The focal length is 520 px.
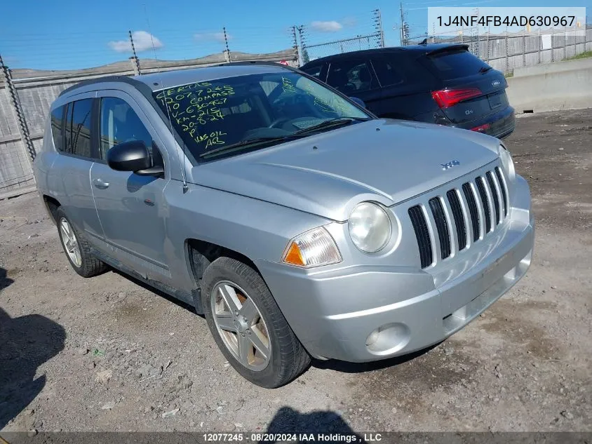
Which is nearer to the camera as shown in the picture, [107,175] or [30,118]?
[107,175]

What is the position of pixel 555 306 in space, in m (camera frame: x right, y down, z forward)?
(1.81, 0.59, 3.59)

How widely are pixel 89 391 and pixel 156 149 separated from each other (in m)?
1.68

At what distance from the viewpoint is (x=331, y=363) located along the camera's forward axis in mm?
3363

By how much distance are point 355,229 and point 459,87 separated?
430 cm

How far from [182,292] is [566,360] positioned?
244cm

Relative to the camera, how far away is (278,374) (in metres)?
2.95

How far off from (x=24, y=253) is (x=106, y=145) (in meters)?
3.49

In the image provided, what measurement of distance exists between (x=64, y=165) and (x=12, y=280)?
1.94 meters

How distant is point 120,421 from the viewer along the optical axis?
10.1 feet

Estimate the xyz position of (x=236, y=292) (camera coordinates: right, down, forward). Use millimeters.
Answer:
(-358, 423, 3078)

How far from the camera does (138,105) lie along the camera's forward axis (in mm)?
3624

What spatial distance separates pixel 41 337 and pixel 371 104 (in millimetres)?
4705

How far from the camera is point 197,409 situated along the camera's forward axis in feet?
10.1

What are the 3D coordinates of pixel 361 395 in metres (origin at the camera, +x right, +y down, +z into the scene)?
(0.38, 1.01, 2.98)

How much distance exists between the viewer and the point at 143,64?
13.0m

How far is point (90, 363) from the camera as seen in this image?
12.5 ft

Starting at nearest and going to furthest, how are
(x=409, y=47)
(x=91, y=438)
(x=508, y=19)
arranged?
(x=91, y=438)
(x=409, y=47)
(x=508, y=19)

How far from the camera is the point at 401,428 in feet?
8.78

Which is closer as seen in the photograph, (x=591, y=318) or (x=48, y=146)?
(x=591, y=318)

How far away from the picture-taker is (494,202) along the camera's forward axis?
3.14 meters

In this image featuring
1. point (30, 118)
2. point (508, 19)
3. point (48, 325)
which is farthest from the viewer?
point (508, 19)
